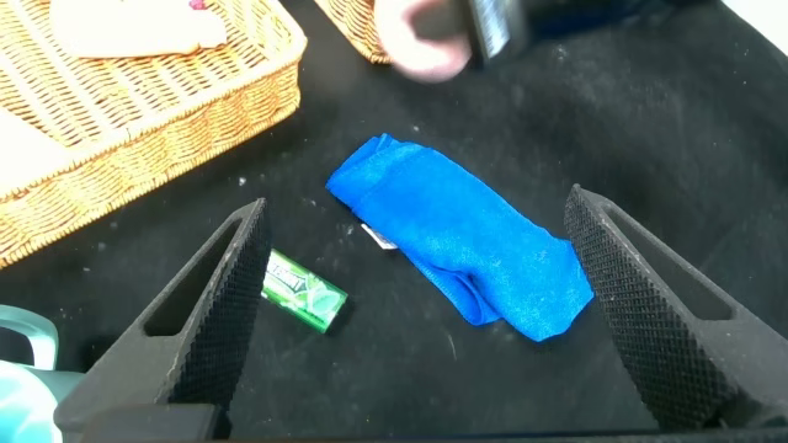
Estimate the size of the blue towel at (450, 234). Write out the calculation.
Real size ~ 19.8 cm
Edge pixels: (345, 161), (572, 319)
Apparent size = sqrt((572 - 345)**2 + (319 - 161)**2) = 277 px
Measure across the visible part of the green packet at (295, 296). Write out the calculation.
Real size ~ 3.0 cm
Edge pixels: (287, 311), (310, 272)
Apparent size = sqrt((310 - 287)**2 + (311 - 272)**2) = 45 px
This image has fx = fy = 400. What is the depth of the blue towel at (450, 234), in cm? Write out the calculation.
Distance = focal length * real size / apparent size = 400 * 19.8 / 277 = 28.6 cm
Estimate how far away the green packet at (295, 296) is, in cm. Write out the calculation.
Distance = focal length * real size / apparent size = 400 * 3.0 / 45 = 26.7 cm
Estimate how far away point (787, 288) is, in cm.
37.9
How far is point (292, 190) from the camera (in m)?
0.32
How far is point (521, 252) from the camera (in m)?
0.27
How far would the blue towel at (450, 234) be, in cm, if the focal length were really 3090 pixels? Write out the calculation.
Distance = focal length * real size / apparent size = 3090 * 19.8 / 277 = 220.9 cm
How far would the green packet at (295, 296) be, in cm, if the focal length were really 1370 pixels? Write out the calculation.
Distance = focal length * real size / apparent size = 1370 * 3.0 / 45 = 91.3 cm
